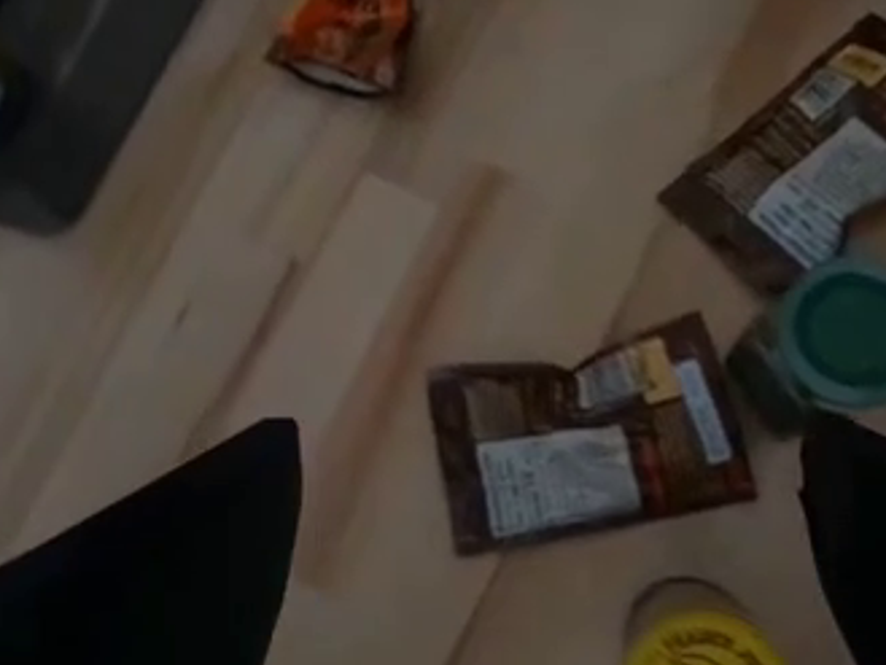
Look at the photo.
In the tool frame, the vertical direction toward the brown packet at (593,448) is down.
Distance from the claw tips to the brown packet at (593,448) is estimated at 244 mm.
